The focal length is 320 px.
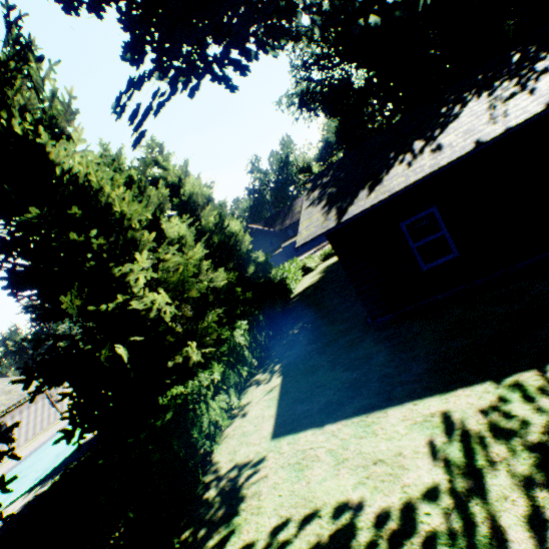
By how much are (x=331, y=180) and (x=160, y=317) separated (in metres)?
8.02

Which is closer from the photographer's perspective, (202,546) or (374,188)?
(202,546)

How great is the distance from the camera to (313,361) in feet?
34.6

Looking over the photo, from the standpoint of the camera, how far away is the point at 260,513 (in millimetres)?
5351

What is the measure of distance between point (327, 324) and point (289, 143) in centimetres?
7517

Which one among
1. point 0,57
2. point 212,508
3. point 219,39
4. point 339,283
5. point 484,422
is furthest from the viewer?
point 339,283

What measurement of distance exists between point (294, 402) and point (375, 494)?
13.5 feet

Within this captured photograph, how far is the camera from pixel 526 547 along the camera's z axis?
3.09m

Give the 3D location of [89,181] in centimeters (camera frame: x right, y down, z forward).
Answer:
(-601, -299, 1058)

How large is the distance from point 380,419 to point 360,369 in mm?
2316

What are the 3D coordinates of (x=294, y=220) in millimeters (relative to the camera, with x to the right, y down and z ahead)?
(4346, -11706, 71911)

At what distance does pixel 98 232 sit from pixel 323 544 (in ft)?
35.3

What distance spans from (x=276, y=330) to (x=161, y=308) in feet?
30.1

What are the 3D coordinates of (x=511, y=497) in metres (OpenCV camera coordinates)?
(2.75, 2.59, 3.60)

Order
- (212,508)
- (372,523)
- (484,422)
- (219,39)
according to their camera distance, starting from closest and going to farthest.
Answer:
1. (372,523)
2. (484,422)
3. (212,508)
4. (219,39)

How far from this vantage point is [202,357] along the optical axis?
1081 centimetres

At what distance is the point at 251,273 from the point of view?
20741 mm

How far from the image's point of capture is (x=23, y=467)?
71.8ft

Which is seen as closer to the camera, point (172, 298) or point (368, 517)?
point (368, 517)

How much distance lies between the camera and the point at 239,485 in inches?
251

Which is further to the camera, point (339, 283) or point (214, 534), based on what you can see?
point (339, 283)

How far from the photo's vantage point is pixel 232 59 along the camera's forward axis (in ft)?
26.6

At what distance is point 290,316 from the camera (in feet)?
61.8
